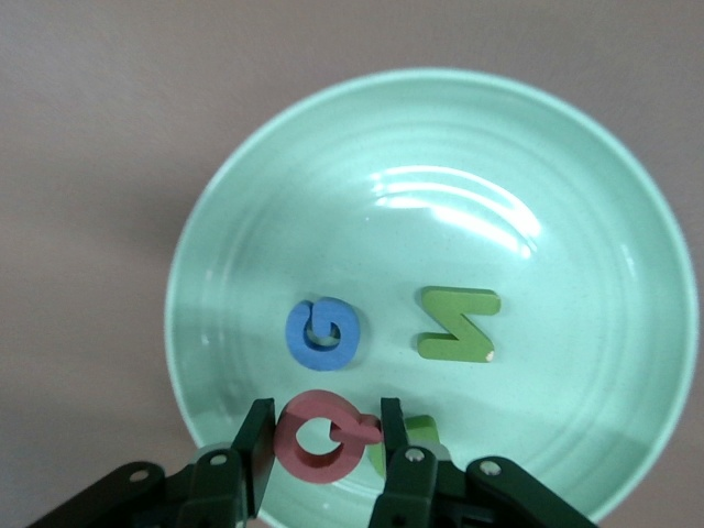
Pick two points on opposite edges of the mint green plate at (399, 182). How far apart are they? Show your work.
Actual size ≈ 13.9 cm
Edges: (414, 414), (479, 73)
Apparent size = √((479 − 414)² + (414 − 73)²) = 347 px
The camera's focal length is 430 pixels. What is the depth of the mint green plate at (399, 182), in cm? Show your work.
Depth = focal length × actual size / apparent size = 430 × 13.9 / 347 = 17.2 cm
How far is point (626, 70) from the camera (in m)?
0.165
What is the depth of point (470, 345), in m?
0.175
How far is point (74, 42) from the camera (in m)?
0.177
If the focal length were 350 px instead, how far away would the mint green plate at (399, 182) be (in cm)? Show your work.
Depth = focal length × actual size / apparent size = 350 × 13.9 / 347 = 14.0 cm
